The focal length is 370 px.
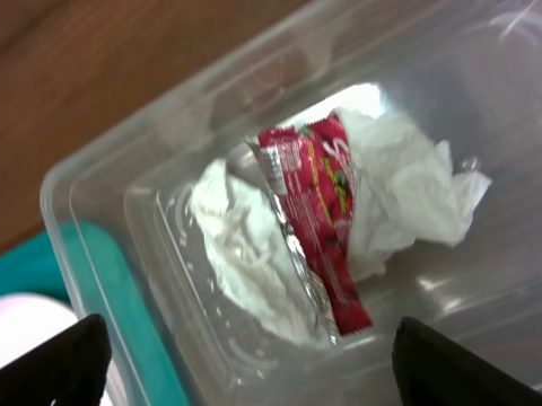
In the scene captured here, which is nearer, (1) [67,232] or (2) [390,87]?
(1) [67,232]

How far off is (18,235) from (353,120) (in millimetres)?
300

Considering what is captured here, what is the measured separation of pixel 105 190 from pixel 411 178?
19.0 cm

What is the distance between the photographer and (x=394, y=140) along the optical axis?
220 millimetres

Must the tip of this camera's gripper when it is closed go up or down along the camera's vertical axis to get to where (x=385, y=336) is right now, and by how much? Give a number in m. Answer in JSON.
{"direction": "down", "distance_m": 0.053}

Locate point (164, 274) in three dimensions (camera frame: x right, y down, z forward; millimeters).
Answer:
(-81, 54, 274)

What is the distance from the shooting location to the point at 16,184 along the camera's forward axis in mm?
313

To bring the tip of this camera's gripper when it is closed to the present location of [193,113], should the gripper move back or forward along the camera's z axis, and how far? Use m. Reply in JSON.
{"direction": "forward", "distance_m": 0.101}

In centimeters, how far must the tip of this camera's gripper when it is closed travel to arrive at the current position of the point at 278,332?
15.6

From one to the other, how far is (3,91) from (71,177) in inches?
8.22

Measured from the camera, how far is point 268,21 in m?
0.263

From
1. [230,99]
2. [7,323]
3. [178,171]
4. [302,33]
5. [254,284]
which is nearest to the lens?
[302,33]

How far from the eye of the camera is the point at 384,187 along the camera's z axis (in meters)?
0.219

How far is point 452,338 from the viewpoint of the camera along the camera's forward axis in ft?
0.780

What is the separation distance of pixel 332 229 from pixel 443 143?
81 millimetres

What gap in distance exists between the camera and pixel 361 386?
25.3 cm

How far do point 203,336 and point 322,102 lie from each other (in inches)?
7.39

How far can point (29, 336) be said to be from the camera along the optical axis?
304mm

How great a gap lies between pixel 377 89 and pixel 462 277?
13.1 cm

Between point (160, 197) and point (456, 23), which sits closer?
point (456, 23)

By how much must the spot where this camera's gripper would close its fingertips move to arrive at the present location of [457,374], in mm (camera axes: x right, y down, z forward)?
(40, -3, -26)

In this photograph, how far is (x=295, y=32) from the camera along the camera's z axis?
6.78 inches

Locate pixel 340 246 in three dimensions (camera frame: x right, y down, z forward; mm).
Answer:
(42, 26, 225)

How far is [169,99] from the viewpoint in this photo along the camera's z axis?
0.167m

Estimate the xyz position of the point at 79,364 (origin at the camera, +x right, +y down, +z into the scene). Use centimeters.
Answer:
(-4.2, 3.6, 7.7)

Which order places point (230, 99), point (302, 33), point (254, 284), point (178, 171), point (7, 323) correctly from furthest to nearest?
point (7, 323) > point (178, 171) > point (254, 284) > point (230, 99) > point (302, 33)

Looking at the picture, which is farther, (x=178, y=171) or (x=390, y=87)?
(x=178, y=171)
